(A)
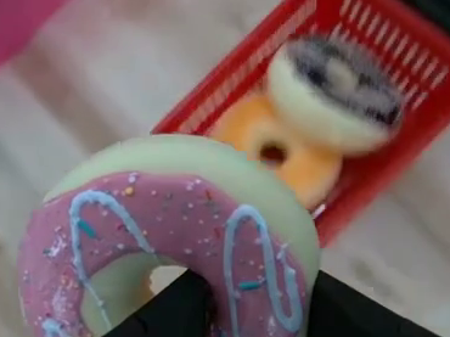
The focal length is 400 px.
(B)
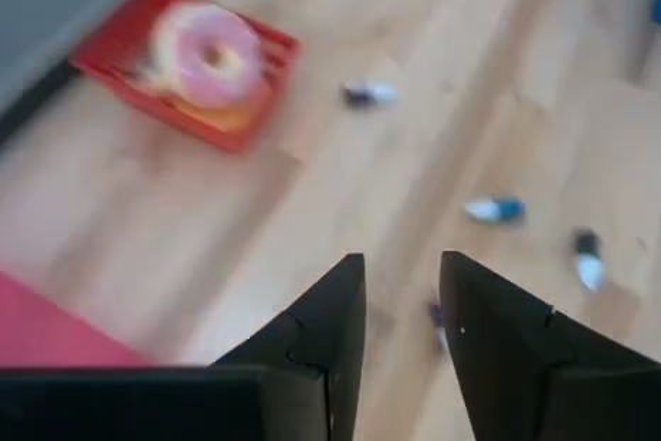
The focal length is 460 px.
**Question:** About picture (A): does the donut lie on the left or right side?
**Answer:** Right.

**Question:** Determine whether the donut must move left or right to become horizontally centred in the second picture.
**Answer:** Right.

